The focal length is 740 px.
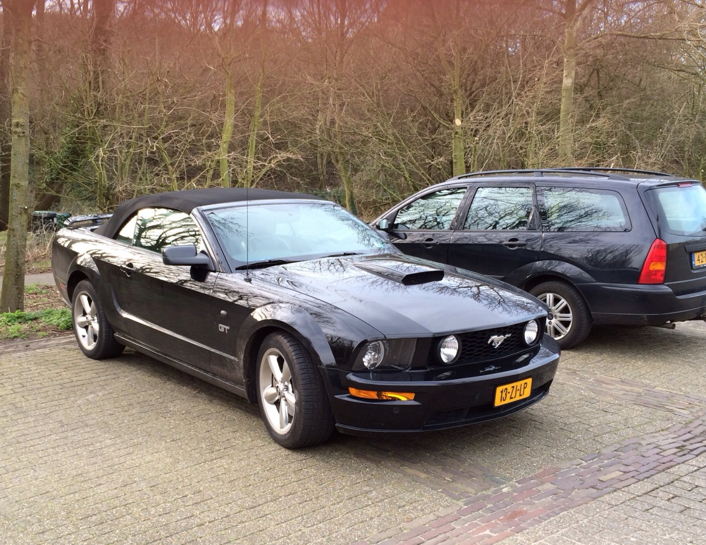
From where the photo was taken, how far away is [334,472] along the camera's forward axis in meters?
4.24

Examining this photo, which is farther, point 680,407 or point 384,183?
point 384,183

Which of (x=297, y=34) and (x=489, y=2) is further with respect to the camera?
(x=297, y=34)

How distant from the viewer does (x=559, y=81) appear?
52.6 feet

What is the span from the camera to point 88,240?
6.85 metres

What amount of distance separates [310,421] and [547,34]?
795 centimetres

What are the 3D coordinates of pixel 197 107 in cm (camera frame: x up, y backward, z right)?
(325, -1471, -307)

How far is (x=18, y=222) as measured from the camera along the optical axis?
818 centimetres

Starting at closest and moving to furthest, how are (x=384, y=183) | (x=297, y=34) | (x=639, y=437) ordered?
1. (x=297, y=34)
2. (x=639, y=437)
3. (x=384, y=183)

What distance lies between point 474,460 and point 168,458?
1.84m

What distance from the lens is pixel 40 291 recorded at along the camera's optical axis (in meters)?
11.0

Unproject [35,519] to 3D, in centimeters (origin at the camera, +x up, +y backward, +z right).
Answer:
(-124, -369, -159)

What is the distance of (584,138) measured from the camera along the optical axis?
1576 cm

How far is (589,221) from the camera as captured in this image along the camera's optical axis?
704 cm

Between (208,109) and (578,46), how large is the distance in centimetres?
733

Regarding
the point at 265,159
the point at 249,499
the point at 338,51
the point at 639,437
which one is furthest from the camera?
the point at 265,159

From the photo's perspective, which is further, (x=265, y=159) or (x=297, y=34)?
(x=265, y=159)

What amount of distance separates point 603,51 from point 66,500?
1693 centimetres

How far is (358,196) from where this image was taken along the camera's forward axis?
20433mm

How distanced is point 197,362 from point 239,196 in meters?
1.47

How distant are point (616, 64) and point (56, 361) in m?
18.6

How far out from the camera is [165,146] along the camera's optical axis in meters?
13.9

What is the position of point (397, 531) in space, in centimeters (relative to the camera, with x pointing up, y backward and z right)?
(-125, -353, 22)
